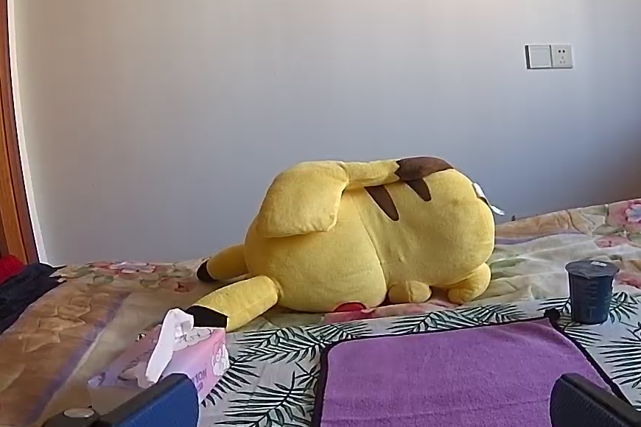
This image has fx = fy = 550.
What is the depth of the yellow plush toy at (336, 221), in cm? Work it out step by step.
Physical span ≈ 20.7 cm
Edge pixels: (329, 161), (346, 302)
Apparent span = √((346 - 329)² + (302 - 161)²) = 142 px
Distance = focal length · physical span / apparent span = 550 · 20.7 / 142 = 80.2 cm
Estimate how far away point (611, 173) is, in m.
1.82
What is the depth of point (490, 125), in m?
1.76
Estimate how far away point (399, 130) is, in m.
1.75
